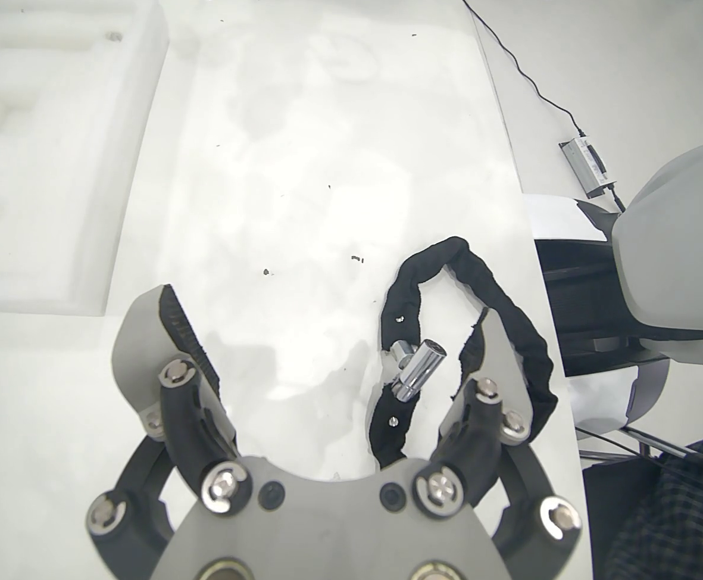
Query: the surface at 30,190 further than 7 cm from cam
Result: yes
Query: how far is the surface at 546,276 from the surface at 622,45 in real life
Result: 241.5 cm
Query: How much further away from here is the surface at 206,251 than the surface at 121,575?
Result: 18.3 cm
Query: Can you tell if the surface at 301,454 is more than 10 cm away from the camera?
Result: yes
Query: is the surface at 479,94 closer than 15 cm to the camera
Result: no
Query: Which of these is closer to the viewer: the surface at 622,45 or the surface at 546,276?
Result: the surface at 546,276
